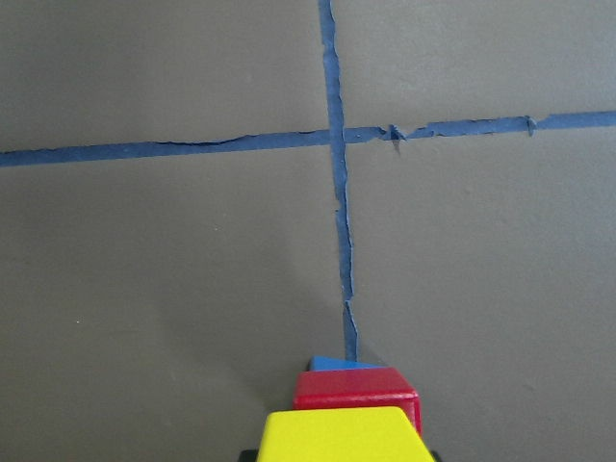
Which one is more in the foreground, the spot at [373, 321] or the yellow block near [342, 436]? Tell me briefly.
=> the yellow block near [342, 436]
The spot at [557, 146] is less than 22 cm from camera, true? True or false?
=> False.
Estimate the true distance between the spot at [202, 187] and the yellow block near [342, 436]. Measure in cm. Tell me briefly.
=> Straight line: 18.5 cm.
Give me the range from the camera to the spot at [371, 357]. Measure in cm. Answer in a sentence.
=> It's roughly 27.4 cm from the lens.
Can you measure the spot at [285, 339] to the spot at [557, 146], in cm? Answer in a sentence.
=> The distance is about 21.2 cm.
what depth is the spot at [285, 339] at
Measure in cm. Tell me briefly.
=> Maybe 27.4 cm.
Length of the straight line joining the spot at [373, 321] and the spot at [371, 357], in cm? Tell me briefly.
=> About 2.2 cm.
